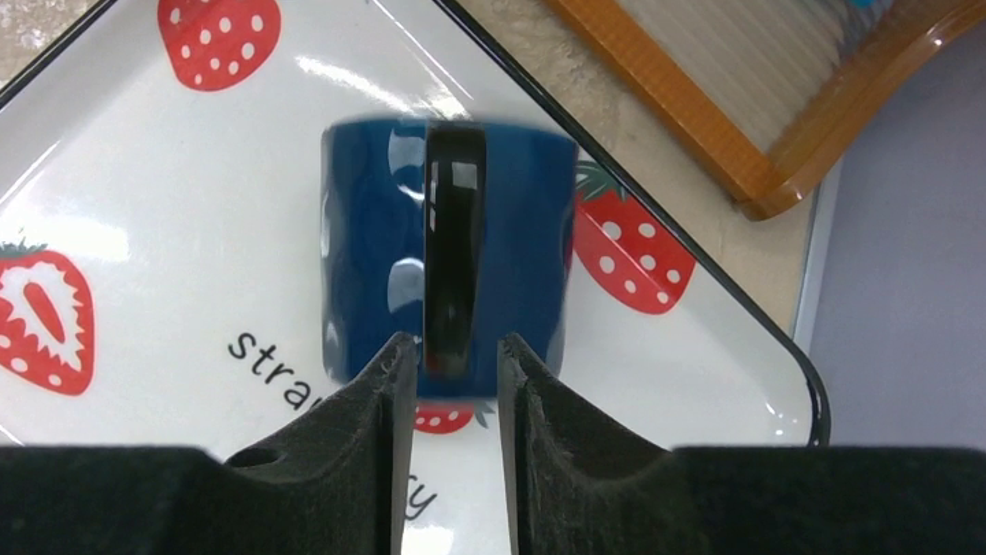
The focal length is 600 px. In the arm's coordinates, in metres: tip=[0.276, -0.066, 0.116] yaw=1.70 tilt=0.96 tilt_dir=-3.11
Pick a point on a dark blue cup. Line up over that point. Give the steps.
Dark blue cup: pixel (449, 208)
Where the gripper would land: (443, 340)
Gap right in the image ≈ 0.001 m
Gap up in the image ≈ 0.039 m
Image right, in the arm's axes = (cos(yaw), sin(yaw)) = (cos(1.70), sin(1.70)) = (-0.129, 0.992)
Image up, in the arm's axes = (-sin(yaw), cos(yaw)) = (-0.992, -0.129)
Move = gap right × image right + gap up × image up = 0.001 × (-0.129, 0.992) + 0.039 × (-0.992, -0.129) = (-0.039, -0.004) m
Target = tip + move = (0.276, -0.066) + (-0.039, -0.004) = (0.237, -0.070) m
Length of the move = √((-0.039)² + (-0.004)²) = 0.039 m
Lined up already (within 0.02 m)? 0.039 ≥ 0.02, so no
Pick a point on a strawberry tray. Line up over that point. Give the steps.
Strawberry tray: pixel (95, 239)
Where the gripper would land: (443, 340)
Gap right in the image ≈ -0.130 m
Gap up in the image ≈ 0.037 m
Image right, in the arm's axes = (cos(yaw), sin(yaw)) = (cos(1.70), sin(1.70)) = (-0.129, 0.992)
Image up, in the arm's axes = (-sin(yaw), cos(yaw)) = (-0.992, -0.129)
Move = gap right × image right + gap up × image up = -0.130 × (-0.129, 0.992) + 0.037 × (-0.992, -0.129) = (-0.020, -0.134) m
Target = tip + move = (0.276, -0.066) + (-0.020, -0.134) = (0.256, -0.200) m
Length of the move = √((-0.020)² + (-0.134)²) = 0.135 m
Lined up already (within 0.02 m)? 0.135 ≥ 0.02, so no
